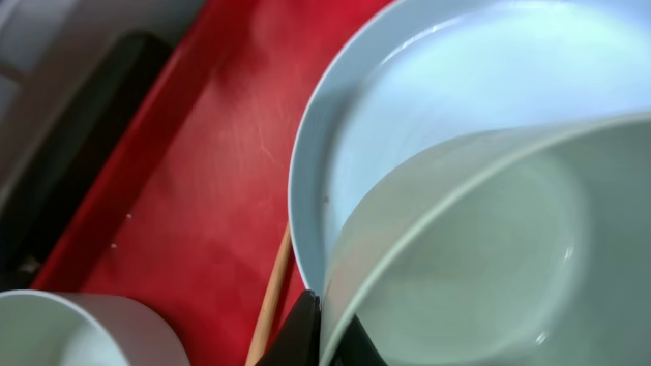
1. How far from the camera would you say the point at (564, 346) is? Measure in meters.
Looks like 0.132 m.
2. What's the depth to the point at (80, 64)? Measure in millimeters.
The point at (80, 64) sits about 150 mm away.
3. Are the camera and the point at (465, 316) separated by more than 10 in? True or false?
False.
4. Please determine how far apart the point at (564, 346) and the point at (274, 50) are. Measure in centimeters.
approx 18.6 cm
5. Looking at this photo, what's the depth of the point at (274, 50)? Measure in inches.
I'd say 6.9 in.
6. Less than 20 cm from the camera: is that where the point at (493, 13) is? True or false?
True.
